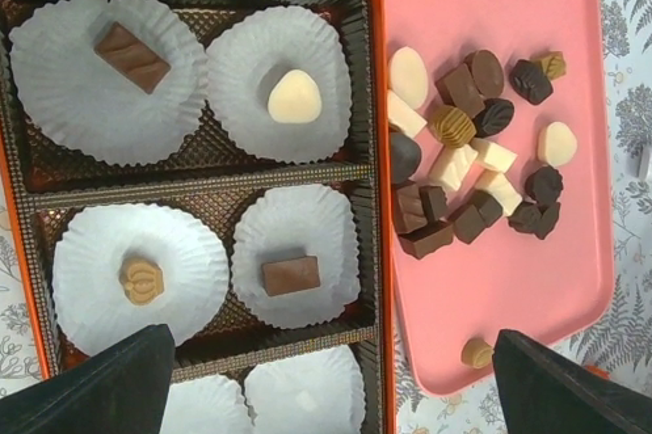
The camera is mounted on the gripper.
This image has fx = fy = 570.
Operator: Are both of these false from the camera's view: 'the dark brown insert near 211,178 is right of the gripper' and 'the gripper is left of the dark brown insert near 211,178'?
Robot: yes
Operator: Which way, right or left, should the robot turn its wrist to bring the dark brown insert near 211,178 to the middle of the picture?
Robot: left
